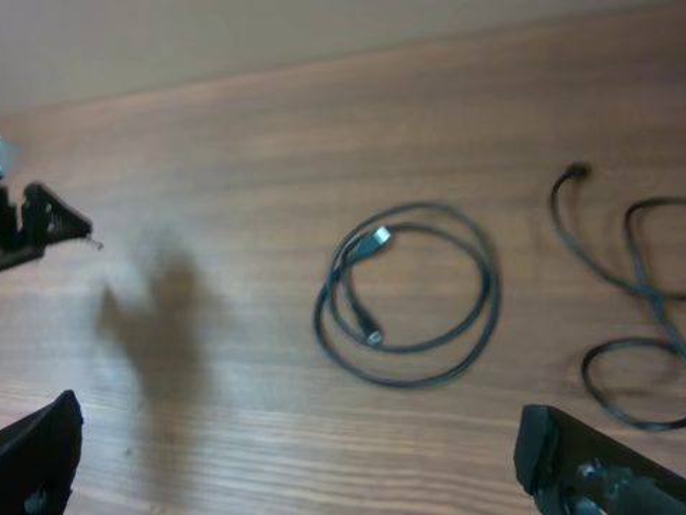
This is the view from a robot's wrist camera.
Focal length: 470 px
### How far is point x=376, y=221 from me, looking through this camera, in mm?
534mm.

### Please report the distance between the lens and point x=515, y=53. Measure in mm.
612mm.

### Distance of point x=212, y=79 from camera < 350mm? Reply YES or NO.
NO.

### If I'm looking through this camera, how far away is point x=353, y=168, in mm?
580mm.

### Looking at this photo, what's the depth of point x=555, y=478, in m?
0.088m.

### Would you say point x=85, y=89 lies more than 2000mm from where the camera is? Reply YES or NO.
NO.

